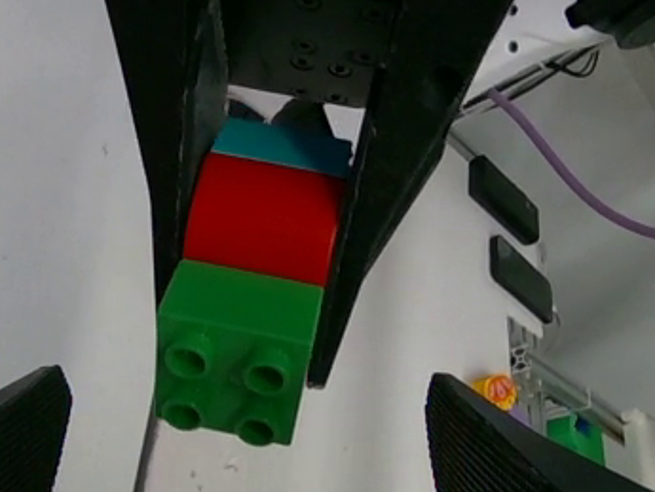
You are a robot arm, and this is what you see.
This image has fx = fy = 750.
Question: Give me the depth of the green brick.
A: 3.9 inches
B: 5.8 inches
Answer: B

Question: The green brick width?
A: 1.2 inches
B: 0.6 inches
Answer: A

